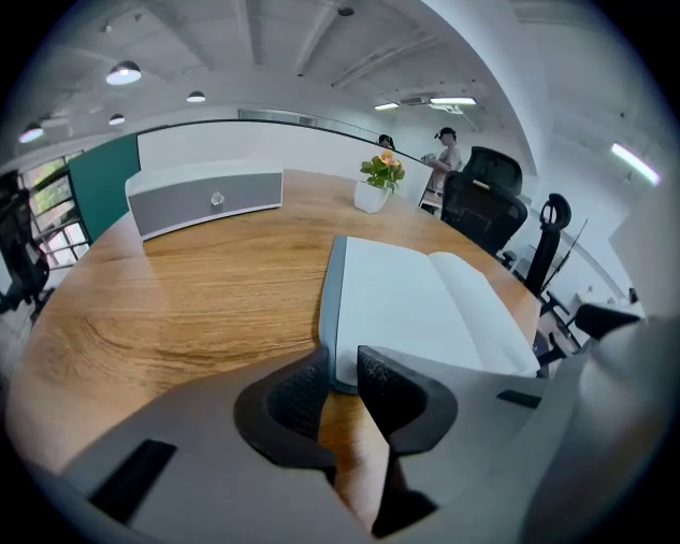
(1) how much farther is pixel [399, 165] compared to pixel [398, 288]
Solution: 13.9 centimetres
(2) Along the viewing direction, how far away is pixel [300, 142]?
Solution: 67.7 centimetres
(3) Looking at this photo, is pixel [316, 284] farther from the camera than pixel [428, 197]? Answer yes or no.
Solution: no
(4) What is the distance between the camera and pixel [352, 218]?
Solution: 35.0 centimetres
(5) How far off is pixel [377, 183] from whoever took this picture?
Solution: 35.3 centimetres
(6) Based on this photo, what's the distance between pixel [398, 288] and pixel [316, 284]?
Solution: 9.6 centimetres
